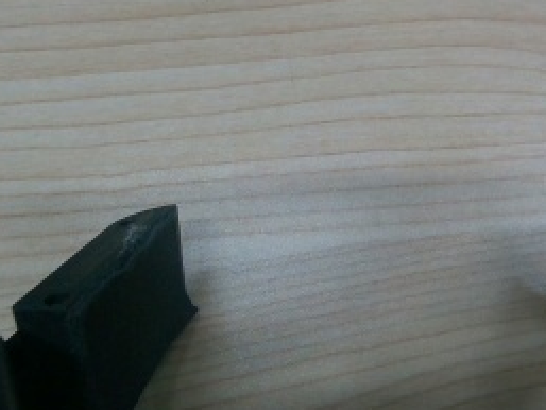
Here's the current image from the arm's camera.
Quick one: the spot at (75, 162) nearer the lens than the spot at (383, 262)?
No.
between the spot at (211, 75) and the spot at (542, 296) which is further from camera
The spot at (211, 75).
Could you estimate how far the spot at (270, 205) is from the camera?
Approx. 11.2 cm.
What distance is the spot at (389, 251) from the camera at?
Approx. 10.3 cm.
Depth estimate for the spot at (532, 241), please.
Approx. 10.1 cm.
